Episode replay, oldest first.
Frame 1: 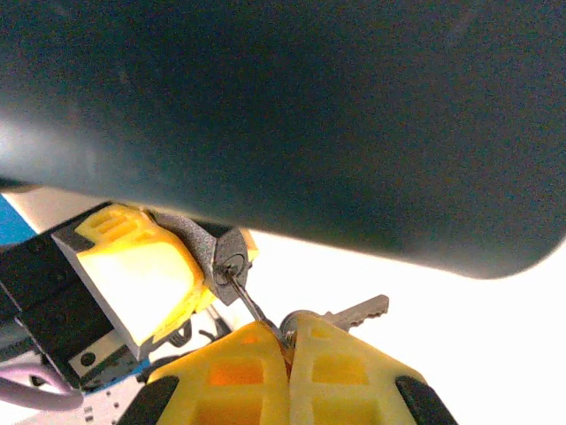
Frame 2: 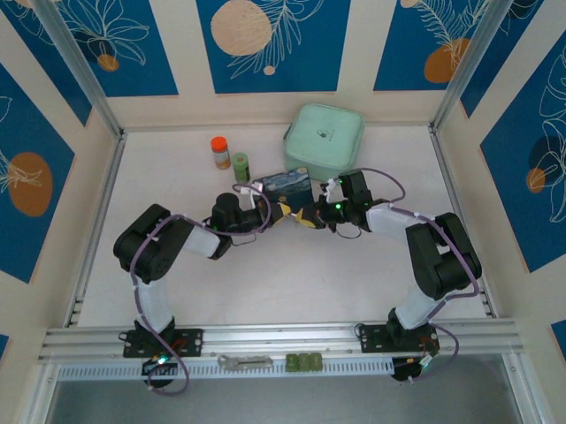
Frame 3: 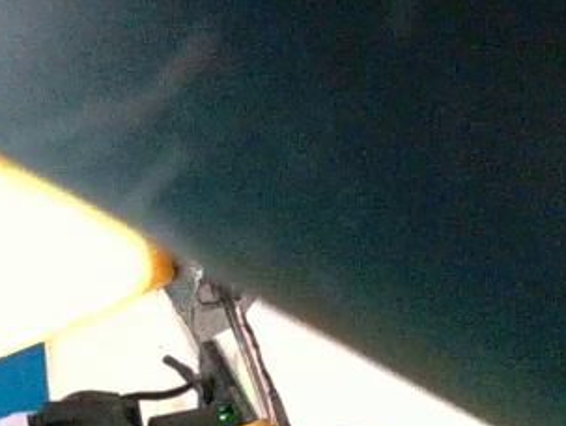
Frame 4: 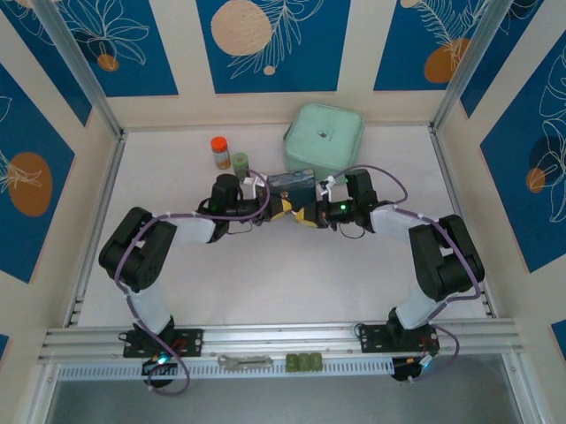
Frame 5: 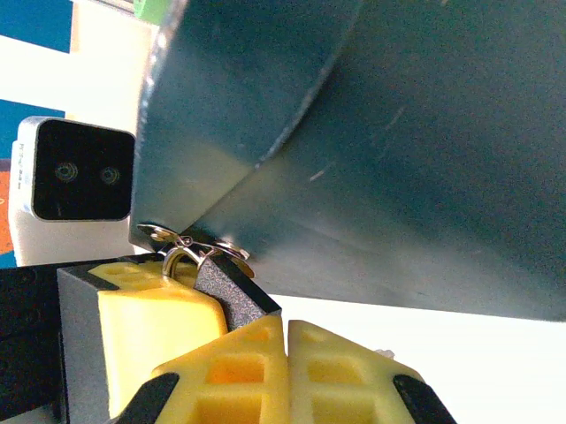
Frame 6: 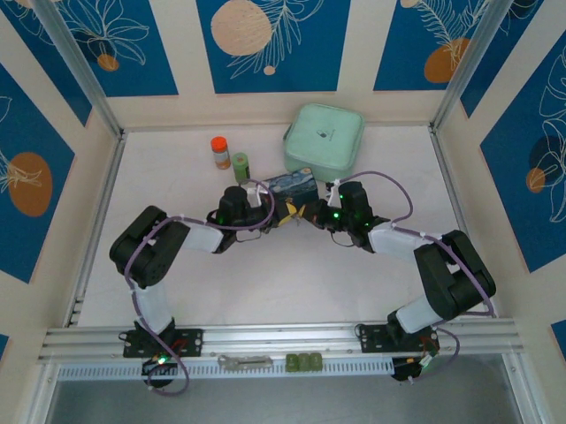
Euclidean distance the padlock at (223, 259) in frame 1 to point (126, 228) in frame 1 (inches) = 1.4
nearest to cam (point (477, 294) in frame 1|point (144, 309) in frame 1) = point (144, 309) in frame 1
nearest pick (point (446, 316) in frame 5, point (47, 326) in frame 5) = point (47, 326) in frame 5
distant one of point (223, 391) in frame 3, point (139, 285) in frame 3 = point (223, 391) in frame 3
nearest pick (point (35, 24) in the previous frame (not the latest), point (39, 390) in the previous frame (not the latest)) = point (39, 390) in the previous frame (not the latest)
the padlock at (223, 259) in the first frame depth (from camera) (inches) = 4.2
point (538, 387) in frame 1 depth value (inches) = 5.1
